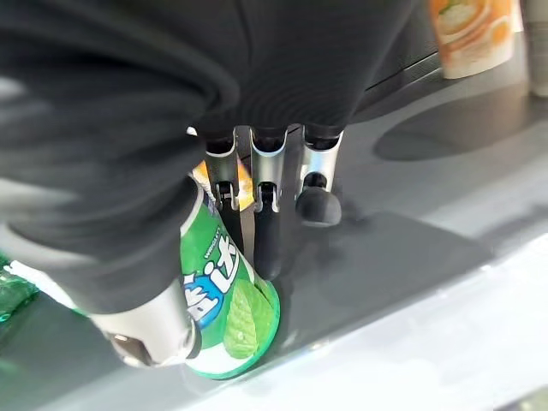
1. distance from camera to the spot at [209, 207]?
(A) 6.2 centimetres (B) 10.6 centimetres
B
2. Quick one: depth of the spot at [175, 336]?
(A) 15.1 centimetres (B) 8.3 centimetres
B
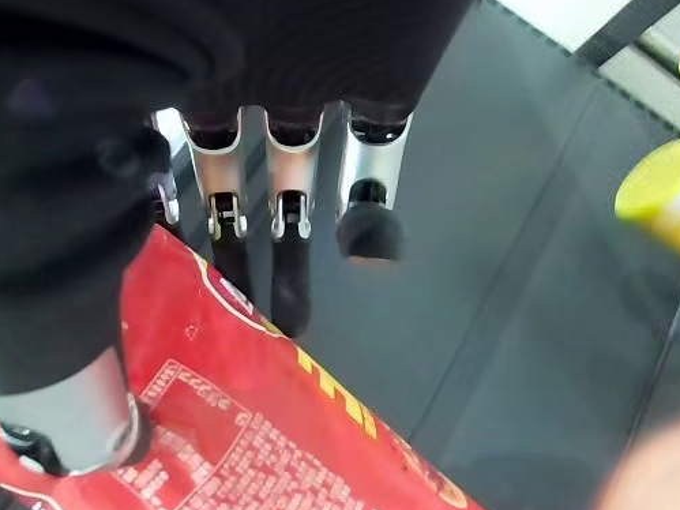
3. distance from camera to the spot at [213, 396]?
(A) 11.0 centimetres (B) 6.1 centimetres
A
4. Quick one: depth of the spot at [3, 199]?
(A) 2.4 centimetres (B) 7.9 centimetres (C) 4.4 centimetres (D) 1.3 centimetres
C
